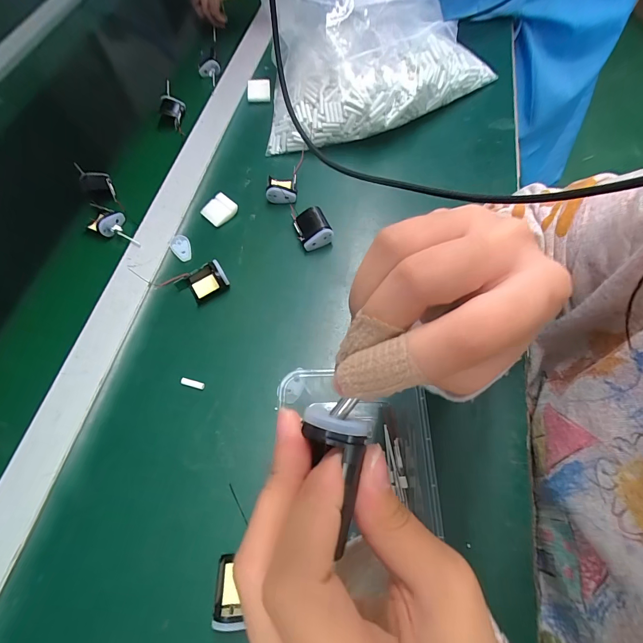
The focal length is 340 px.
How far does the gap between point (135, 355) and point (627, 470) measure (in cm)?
40.0

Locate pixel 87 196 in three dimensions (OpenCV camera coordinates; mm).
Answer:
(-300, -160, 431)

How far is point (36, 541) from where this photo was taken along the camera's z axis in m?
0.281

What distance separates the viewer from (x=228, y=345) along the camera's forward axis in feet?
1.128

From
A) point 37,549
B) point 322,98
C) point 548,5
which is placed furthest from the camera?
point 548,5

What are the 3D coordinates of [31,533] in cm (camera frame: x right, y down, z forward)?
(-24.4, 17.9, 28.3)

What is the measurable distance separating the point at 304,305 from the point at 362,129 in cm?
25.1

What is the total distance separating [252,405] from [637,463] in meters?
0.275

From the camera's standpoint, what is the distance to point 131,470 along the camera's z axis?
0.299m

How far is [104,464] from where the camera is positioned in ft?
0.987

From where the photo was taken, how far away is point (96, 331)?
1.160 ft

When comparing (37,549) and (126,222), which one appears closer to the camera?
(37,549)

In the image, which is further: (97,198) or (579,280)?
(97,198)

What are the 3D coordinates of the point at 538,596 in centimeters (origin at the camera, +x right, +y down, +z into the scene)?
(16.1, 20.4, 25.0)

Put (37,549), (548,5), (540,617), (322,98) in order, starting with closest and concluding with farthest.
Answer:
1. (540,617)
2. (37,549)
3. (322,98)
4. (548,5)

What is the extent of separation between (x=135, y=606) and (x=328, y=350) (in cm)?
25.5

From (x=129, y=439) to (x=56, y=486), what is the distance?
0.069 metres

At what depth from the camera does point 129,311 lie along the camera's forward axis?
1.200 ft

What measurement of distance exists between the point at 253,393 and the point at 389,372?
242 mm

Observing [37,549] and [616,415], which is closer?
[616,415]

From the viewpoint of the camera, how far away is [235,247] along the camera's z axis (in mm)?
394

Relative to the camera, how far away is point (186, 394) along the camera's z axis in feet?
1.058

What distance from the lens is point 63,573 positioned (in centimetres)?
27.1
